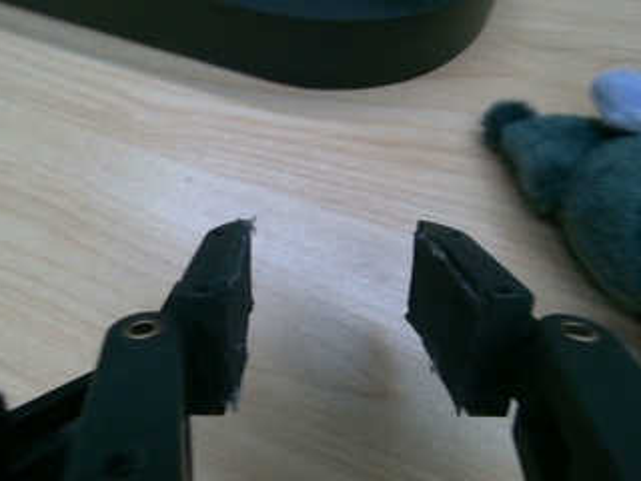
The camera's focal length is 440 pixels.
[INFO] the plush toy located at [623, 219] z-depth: 11 centimetres
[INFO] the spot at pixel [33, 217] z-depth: 14 centimetres
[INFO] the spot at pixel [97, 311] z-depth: 12 centimetres
